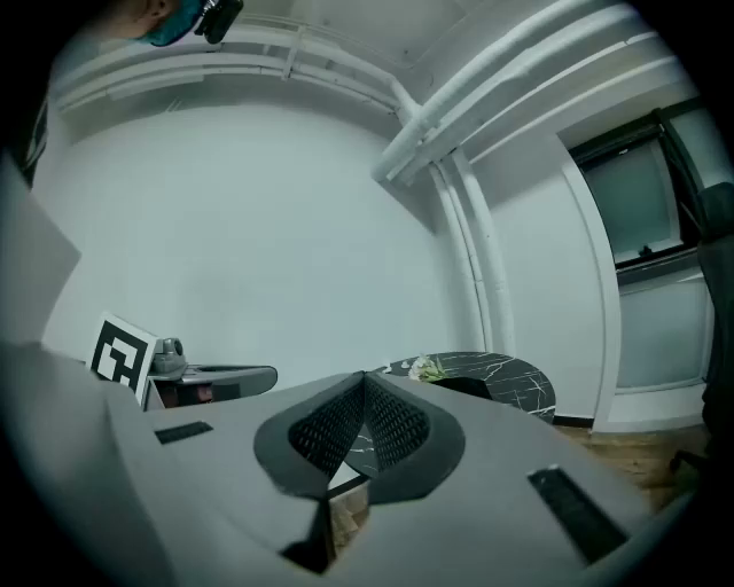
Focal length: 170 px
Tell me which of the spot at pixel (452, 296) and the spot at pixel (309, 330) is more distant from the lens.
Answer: In this photo, of the spot at pixel (452, 296) and the spot at pixel (309, 330), the more distant one is the spot at pixel (452, 296).
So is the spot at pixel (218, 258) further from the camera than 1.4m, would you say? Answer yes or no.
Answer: no
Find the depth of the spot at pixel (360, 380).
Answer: The spot at pixel (360, 380) is at a depth of 0.101m.
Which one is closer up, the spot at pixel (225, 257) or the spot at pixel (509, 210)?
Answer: Depth-wise, of the spot at pixel (225, 257) and the spot at pixel (509, 210), the nearer is the spot at pixel (225, 257).
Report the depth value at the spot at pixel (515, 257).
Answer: The estimated depth of the spot at pixel (515, 257) from the camera is 0.859m.
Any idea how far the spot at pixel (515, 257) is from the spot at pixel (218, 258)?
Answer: Taking depth into account, the spot at pixel (515, 257) and the spot at pixel (218, 258) are 1.563m apart.
